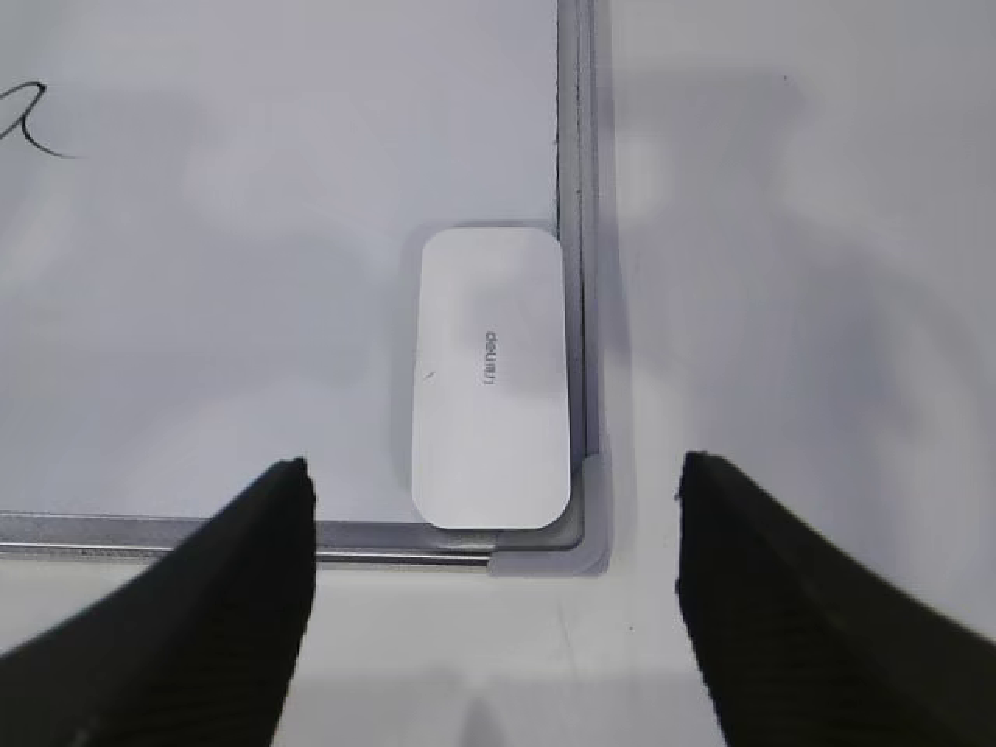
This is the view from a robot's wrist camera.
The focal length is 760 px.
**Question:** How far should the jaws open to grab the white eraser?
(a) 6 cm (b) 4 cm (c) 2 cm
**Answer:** a

